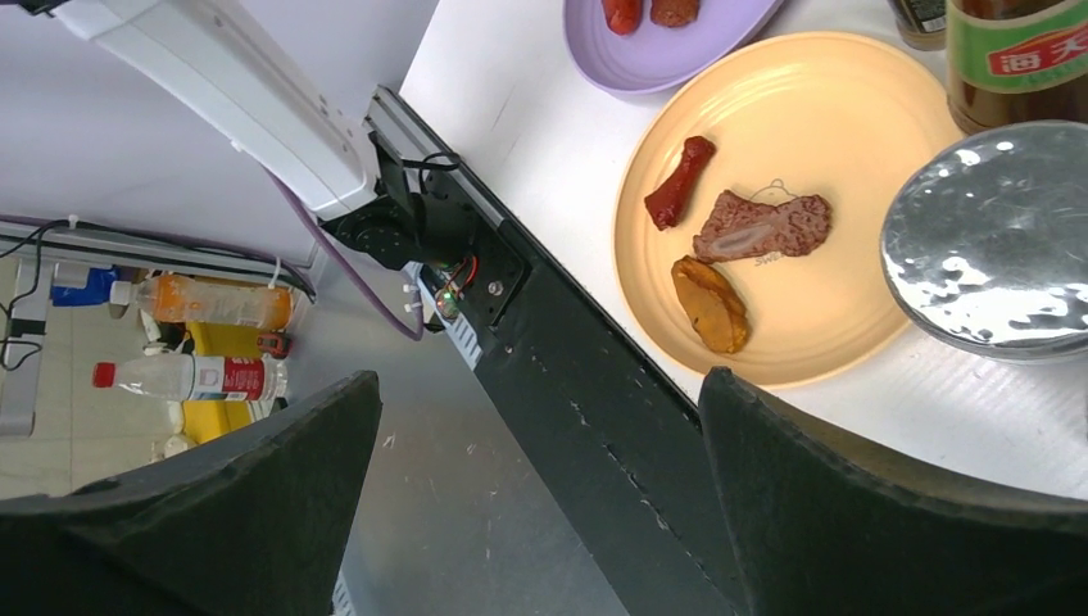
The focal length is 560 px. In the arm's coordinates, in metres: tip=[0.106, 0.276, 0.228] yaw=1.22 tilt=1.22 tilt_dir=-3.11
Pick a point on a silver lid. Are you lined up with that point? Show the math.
Silver lid: pixel (994, 244)
Going straight down, the gripper lands at: (827, 393)
Error right in the picture ≈ 0.092 m
Error up in the picture ≈ 0.033 m
Picture right, in the arm's axes = (cos(yaw), sin(yaw)) = (cos(1.22), sin(1.22)) = (0.344, 0.939)
Picture up, in the arm's axes = (-sin(yaw), cos(yaw)) = (-0.939, 0.344)
Move = error right · picture right + error up · picture up = 0.092 · (0.344, 0.939) + 0.033 · (-0.939, 0.344) = (0.001, 0.098) m
Goal = tip + move = (0.106, 0.276) + (0.001, 0.098) = (0.107, 0.374) m
Distance to move = √(0.001² + 0.098²) = 0.098 m
Lined up (within 0.02 m)? 0.098 ≥ 0.02, so no
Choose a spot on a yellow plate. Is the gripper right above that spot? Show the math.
Yellow plate: pixel (821, 116)
Going straight down, the gripper lands at: (827, 393)
Error right in the picture ≈ 0.014 m
Error up in the picture ≈ 0.154 m
Picture right, in the arm's axes = (cos(yaw), sin(yaw)) = (cos(1.22), sin(1.22)) = (0.344, 0.939)
Picture up, in the arm's axes = (-sin(yaw), cos(yaw)) = (-0.939, 0.344)
Move = error right · picture right + error up · picture up = 0.014 · (0.344, 0.939) + 0.154 · (-0.939, 0.344) = (-0.140, 0.066) m
Goal = tip + move = (0.106, 0.276) + (-0.140, 0.066) = (-0.034, 0.342) m
Distance to move = √((-0.140)² + 0.066²) = 0.155 m
Lined up (within 0.02 m)? 0.155 ≥ 0.02, so no
